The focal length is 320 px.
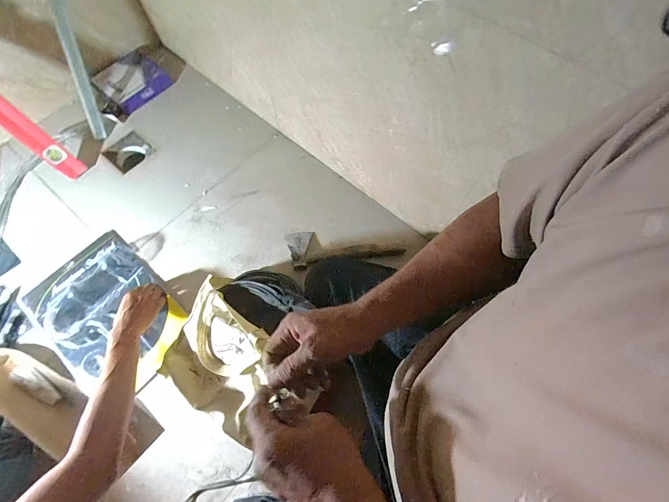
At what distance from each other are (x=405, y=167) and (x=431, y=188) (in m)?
0.077

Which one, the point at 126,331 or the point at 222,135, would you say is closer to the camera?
the point at 126,331

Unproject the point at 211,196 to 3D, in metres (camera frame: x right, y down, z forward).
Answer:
(-0.351, -0.156, 0.922)

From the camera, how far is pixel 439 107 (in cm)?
55.5

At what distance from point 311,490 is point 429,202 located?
2.117 ft

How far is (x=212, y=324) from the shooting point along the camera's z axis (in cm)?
65.2

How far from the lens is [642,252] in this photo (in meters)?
0.174

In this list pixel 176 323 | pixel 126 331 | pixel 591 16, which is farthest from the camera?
pixel 176 323

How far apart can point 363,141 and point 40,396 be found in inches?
39.17

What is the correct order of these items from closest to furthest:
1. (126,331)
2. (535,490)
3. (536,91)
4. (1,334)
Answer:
(535,490) < (536,91) < (126,331) < (1,334)

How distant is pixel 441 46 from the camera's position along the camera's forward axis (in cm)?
48.0

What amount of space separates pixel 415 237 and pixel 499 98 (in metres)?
0.459

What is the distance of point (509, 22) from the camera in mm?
391

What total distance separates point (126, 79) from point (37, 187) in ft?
1.385

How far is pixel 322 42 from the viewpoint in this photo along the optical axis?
0.621 m

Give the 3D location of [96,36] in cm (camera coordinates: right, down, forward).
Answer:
(-74.4, -67.2, 101.1)

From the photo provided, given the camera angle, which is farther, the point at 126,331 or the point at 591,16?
the point at 126,331

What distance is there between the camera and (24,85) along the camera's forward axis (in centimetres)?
93.2

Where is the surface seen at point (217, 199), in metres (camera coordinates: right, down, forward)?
(-0.332, -0.146, 0.917)

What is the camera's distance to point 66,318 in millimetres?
756

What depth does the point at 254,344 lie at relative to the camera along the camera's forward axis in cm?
57.6

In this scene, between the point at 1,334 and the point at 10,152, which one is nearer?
the point at 1,334

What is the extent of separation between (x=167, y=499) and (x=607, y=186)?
2.874ft
